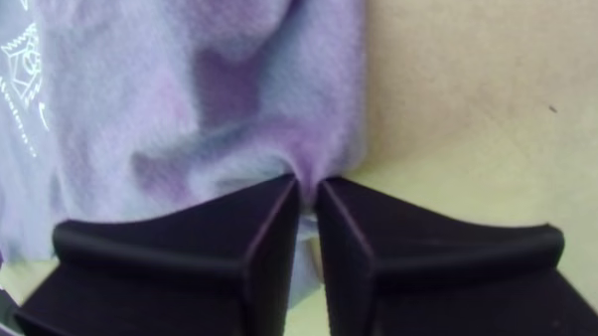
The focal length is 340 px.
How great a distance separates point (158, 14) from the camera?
0.084m

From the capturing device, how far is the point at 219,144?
11.0cm

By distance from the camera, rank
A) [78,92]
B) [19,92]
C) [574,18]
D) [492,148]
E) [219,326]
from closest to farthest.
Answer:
[219,326]
[574,18]
[492,148]
[78,92]
[19,92]

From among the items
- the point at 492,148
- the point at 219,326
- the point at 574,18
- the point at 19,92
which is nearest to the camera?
the point at 219,326

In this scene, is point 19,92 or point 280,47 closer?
point 280,47

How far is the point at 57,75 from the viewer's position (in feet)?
0.378

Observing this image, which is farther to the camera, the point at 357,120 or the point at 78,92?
the point at 78,92

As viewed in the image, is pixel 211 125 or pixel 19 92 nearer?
pixel 211 125

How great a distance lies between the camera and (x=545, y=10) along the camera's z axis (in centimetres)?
7.2

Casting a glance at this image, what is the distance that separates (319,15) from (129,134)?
84mm

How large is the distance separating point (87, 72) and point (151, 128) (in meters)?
0.039

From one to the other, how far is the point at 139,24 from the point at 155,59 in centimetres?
1.4

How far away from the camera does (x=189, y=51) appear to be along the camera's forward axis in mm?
88

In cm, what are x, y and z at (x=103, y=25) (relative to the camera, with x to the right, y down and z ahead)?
(-7.4, -4.8, 10.3)

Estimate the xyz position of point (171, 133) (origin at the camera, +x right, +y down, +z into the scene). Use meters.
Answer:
(-0.043, -0.010, 0.110)

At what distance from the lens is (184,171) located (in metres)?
0.122

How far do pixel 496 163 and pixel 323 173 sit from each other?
58mm

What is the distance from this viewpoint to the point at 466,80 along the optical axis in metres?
0.090

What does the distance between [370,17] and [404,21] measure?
1.0 cm

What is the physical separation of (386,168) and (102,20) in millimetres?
115

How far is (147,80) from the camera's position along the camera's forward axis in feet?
0.358

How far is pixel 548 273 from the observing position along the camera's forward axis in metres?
0.040

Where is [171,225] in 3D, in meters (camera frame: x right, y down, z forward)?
(-0.022, 0.011, 0.056)
